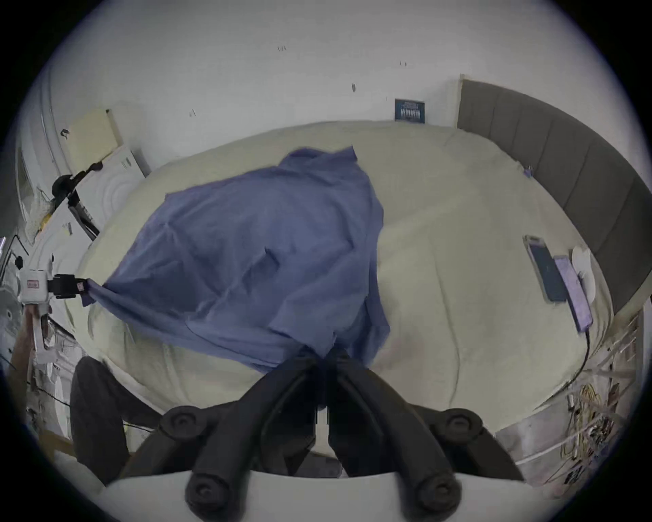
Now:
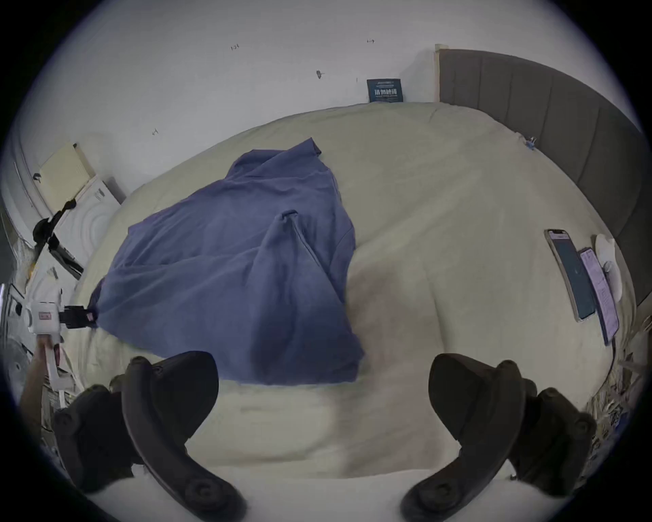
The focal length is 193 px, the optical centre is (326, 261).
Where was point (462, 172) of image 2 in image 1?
[464, 188]
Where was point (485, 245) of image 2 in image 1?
[473, 236]
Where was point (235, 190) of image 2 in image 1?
[287, 175]
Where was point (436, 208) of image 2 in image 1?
[441, 209]
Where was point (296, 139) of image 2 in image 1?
[338, 144]
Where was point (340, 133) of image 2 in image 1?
[371, 145]
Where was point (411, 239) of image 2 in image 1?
[422, 225]
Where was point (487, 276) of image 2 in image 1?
[472, 254]
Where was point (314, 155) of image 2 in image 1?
[352, 160]
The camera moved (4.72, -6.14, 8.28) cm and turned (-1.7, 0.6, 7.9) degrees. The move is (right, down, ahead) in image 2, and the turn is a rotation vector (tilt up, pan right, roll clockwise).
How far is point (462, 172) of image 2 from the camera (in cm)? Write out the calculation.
In image 1: (464, 188)
Lens distortion: too large to triangulate
Depth by eye ~ 23.9 cm
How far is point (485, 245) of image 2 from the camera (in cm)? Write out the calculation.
In image 1: (473, 236)
Lens distortion: too large to triangulate
Depth by eye ~ 17.0 cm
